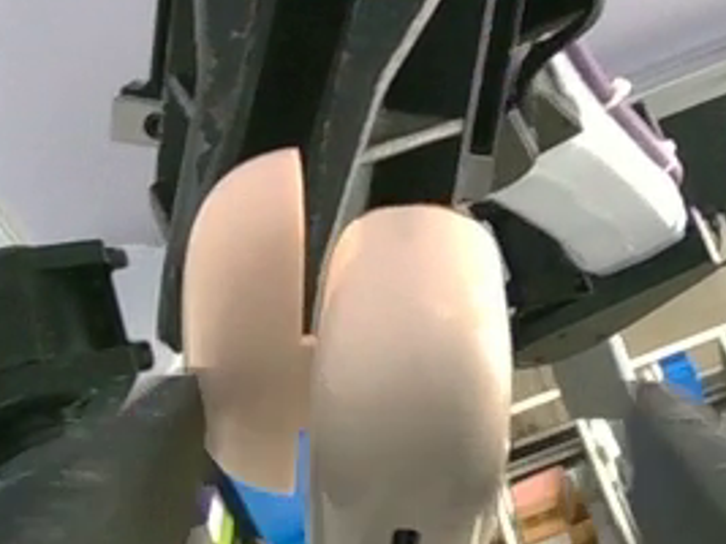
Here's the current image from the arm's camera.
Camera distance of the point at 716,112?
about 100.4 centimeters

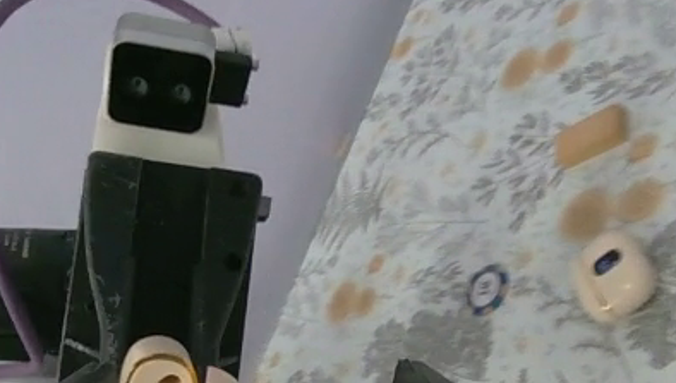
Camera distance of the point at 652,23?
about 55.1 centimeters

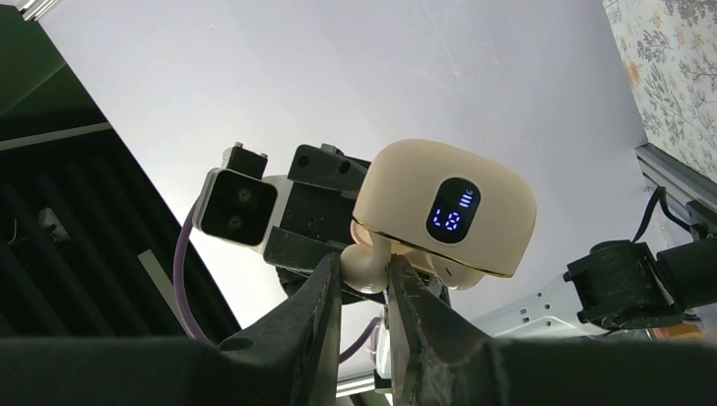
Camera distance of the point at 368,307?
about 92.6 centimeters

